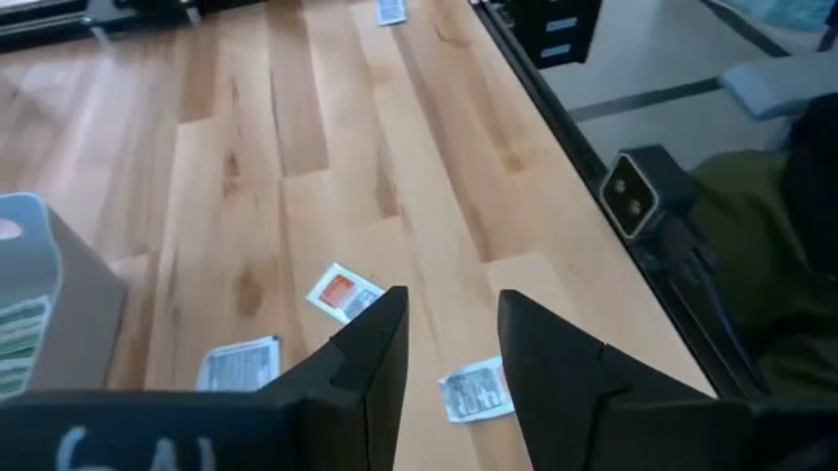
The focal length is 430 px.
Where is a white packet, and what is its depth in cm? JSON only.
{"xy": [475, 390], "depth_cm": 23.8}
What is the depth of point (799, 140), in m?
0.51
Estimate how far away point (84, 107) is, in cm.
42.4
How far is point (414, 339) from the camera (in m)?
0.26
